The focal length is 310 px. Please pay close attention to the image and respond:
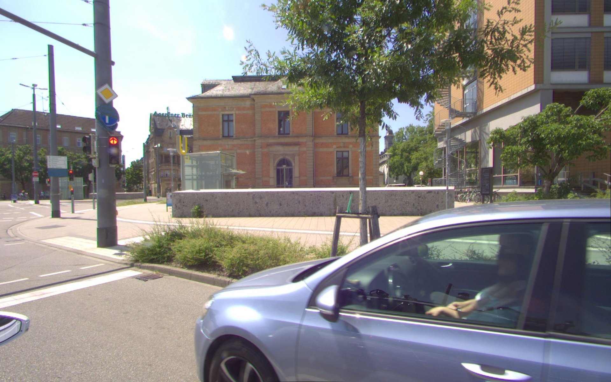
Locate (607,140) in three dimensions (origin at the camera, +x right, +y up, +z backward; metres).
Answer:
(19.09, 3.45, -19.81)

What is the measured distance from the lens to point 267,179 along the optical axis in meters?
32.9

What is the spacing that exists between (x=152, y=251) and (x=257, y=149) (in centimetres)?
2664

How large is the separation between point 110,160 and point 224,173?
618 inches

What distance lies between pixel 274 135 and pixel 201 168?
10.2 meters

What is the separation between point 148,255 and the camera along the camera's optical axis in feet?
22.8

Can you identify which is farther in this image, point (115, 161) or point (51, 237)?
point (51, 237)

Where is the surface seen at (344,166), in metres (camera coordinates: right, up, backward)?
(4.75, 3.65, -38.33)

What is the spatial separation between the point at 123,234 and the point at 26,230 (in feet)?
18.8

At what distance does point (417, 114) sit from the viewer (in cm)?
505

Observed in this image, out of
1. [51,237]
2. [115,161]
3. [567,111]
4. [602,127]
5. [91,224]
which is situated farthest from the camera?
[567,111]

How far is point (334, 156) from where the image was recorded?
109 ft

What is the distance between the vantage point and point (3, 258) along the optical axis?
758cm

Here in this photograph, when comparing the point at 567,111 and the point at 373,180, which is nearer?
the point at 567,111

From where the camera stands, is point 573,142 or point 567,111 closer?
point 573,142

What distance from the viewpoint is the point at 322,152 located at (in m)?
33.3

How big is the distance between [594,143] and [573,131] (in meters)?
1.06

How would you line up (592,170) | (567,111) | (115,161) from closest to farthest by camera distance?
(115,161)
(567,111)
(592,170)

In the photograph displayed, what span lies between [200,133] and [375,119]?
31647 millimetres

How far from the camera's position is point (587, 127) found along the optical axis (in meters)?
16.6

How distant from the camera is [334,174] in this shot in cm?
3326

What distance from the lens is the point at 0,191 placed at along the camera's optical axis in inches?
2647

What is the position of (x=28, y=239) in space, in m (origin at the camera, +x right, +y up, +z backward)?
(-9.93, -1.46, -11.19)
